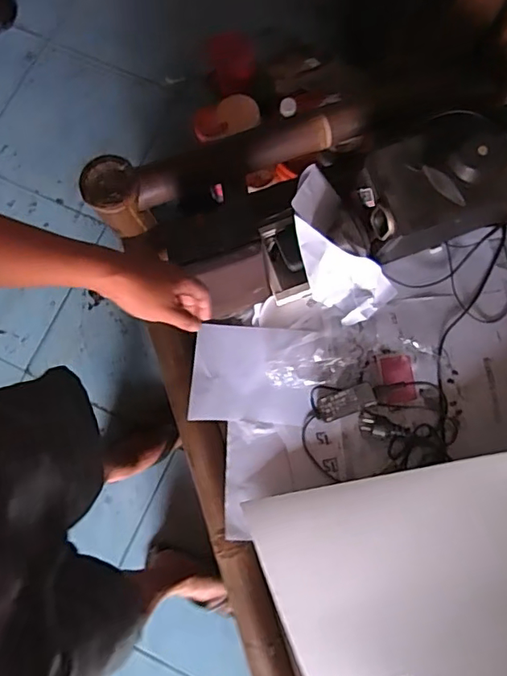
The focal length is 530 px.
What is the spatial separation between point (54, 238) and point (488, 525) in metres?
0.726

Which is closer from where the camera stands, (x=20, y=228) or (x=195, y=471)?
(x=20, y=228)

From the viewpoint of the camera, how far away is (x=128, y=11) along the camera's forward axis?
1.399 metres

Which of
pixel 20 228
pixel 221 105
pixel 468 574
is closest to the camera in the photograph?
pixel 20 228

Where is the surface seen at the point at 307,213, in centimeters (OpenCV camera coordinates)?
(8.6, -20.0, 83.8)

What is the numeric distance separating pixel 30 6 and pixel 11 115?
323mm

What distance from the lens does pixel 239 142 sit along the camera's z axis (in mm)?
859

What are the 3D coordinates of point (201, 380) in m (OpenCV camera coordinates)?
(-0.085, 0.068, 0.893)

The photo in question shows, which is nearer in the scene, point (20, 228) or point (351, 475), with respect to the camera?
point (20, 228)

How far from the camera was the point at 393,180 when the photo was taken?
73.8cm

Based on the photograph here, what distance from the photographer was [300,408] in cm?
88.8

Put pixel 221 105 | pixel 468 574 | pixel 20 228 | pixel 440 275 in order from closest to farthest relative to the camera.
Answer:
pixel 20 228 → pixel 468 574 → pixel 440 275 → pixel 221 105

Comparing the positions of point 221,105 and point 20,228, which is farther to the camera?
point 221,105

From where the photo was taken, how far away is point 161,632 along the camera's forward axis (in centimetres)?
120.0

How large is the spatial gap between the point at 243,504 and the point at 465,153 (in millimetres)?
609

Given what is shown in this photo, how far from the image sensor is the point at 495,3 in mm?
745

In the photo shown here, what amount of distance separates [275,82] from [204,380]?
772mm

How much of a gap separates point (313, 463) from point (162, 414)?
460mm

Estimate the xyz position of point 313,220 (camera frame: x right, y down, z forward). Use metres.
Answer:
(0.096, -0.188, 0.838)

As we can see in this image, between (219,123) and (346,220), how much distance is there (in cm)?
42.1

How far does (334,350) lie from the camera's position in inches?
35.31

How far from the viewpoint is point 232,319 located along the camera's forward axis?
912 millimetres

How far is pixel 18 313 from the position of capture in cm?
128.2
